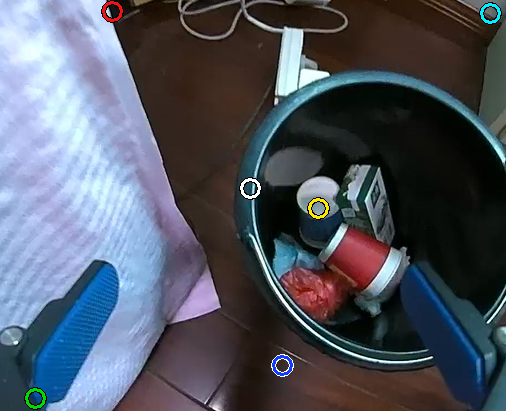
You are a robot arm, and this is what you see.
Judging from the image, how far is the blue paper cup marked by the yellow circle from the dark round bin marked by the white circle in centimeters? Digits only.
17.4
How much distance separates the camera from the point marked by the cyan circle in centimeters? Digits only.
56.5
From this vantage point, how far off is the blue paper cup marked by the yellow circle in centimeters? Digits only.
38.8
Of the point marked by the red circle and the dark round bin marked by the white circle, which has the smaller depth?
dark round bin marked by the white circle
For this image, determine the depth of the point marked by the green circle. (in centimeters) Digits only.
5.2
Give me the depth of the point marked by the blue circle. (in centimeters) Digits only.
41.0
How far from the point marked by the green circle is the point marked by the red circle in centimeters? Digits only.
82.2
